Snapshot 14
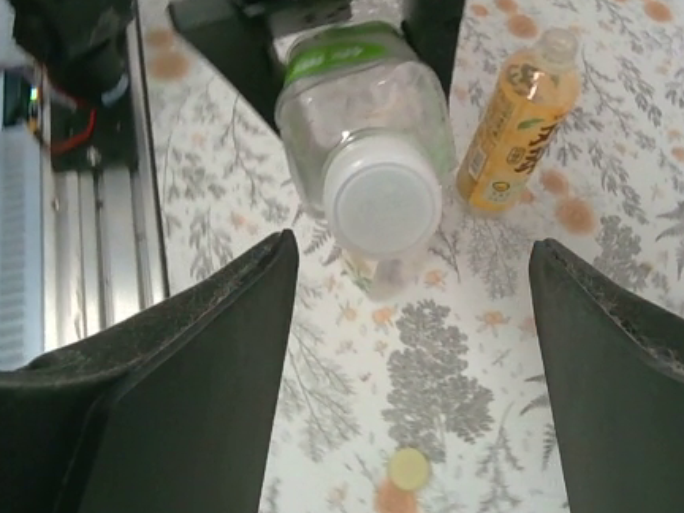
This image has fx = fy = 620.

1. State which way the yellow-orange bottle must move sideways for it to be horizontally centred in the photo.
left
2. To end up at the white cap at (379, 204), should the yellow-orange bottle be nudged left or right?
left
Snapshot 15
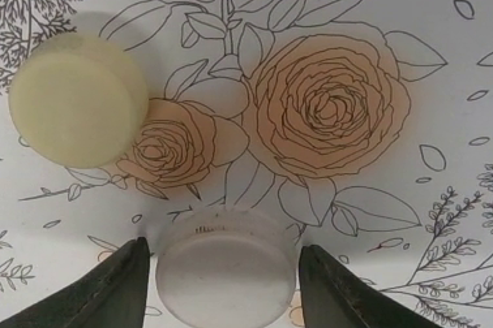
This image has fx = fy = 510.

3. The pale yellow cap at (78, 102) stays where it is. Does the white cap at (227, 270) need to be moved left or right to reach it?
left
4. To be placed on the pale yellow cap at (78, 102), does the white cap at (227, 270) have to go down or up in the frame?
up
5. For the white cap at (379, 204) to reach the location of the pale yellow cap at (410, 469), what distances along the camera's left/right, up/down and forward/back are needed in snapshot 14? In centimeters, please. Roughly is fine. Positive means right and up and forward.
[0, -21, 30]
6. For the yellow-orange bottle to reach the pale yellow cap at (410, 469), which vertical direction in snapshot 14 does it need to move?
down
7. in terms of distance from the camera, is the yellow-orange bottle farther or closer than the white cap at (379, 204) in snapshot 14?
farther
